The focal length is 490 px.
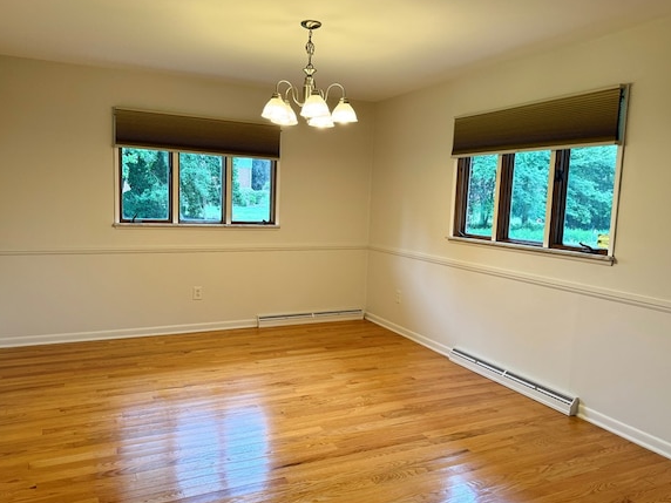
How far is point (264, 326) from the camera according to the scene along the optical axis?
4.85 metres

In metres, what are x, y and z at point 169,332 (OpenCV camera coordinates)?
(-1.52, 0.74, 4.52)

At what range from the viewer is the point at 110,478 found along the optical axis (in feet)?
7.39

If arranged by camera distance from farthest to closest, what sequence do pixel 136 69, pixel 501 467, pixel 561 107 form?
1. pixel 136 69
2. pixel 561 107
3. pixel 501 467

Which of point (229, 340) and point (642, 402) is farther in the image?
point (229, 340)

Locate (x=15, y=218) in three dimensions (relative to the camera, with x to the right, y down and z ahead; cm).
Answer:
(-254, -26, 389)

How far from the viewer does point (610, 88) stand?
289 cm

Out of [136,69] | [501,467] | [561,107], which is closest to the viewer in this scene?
[501,467]

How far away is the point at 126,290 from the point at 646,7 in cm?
417

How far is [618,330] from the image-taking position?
2913 millimetres

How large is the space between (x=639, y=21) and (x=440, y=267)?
2.24 metres

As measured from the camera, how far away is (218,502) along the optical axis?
2110 millimetres

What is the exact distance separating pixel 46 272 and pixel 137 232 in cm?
78

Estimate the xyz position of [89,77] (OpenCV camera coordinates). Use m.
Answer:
(-2.00, -1.42, 3.99)

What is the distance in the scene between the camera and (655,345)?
2.73m

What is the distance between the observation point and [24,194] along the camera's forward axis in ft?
12.8

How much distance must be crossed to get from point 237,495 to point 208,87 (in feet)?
11.3

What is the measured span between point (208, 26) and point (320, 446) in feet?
8.10

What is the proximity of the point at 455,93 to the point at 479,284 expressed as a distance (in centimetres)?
157

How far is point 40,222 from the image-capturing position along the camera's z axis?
3966 millimetres

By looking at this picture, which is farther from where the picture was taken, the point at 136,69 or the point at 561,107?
the point at 136,69

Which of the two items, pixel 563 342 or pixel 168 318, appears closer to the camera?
pixel 563 342

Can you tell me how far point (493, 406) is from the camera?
323 cm
